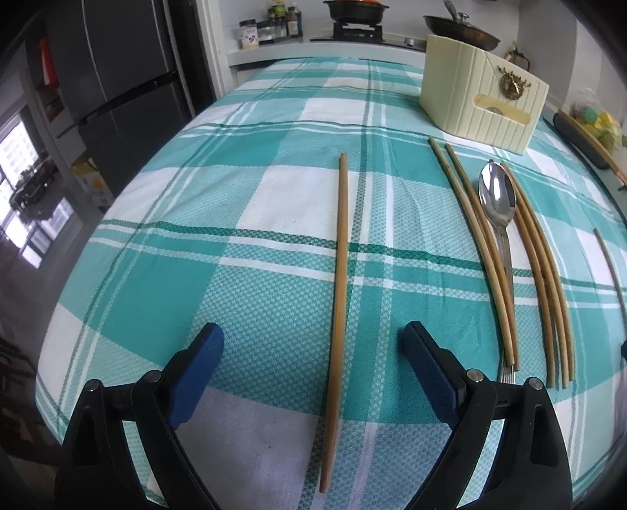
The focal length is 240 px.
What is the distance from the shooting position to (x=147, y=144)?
2.548 feet

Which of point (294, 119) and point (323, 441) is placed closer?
point (323, 441)

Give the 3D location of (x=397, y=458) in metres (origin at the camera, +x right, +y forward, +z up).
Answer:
(0.039, 0.076, -0.089)

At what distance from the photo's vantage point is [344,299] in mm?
125

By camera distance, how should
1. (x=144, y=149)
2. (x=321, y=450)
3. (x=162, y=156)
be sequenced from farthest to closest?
(x=144, y=149) > (x=162, y=156) > (x=321, y=450)

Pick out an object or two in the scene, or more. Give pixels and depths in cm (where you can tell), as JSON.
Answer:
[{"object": "fridge", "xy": [117, 79]}, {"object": "single wooden chopstick", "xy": [338, 283], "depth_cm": 13.0}, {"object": "cream utensil holder", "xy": [482, 106], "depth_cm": 18.9}, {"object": "metal spoon", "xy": [498, 200], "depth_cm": 15.0}]

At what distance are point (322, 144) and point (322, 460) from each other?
23.9 cm

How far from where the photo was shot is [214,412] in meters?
0.092

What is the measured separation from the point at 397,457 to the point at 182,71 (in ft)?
3.076

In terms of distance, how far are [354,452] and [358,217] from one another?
0.137 m

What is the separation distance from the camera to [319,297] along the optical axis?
0.416 ft

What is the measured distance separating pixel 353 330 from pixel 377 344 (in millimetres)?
14

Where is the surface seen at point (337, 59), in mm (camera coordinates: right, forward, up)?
(73, 496, 550)

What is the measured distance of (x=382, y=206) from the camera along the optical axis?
16.2cm

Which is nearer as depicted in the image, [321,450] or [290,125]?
[321,450]

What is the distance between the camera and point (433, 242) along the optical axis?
0.472 ft

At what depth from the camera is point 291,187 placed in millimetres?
179

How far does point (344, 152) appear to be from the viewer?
0.205 m
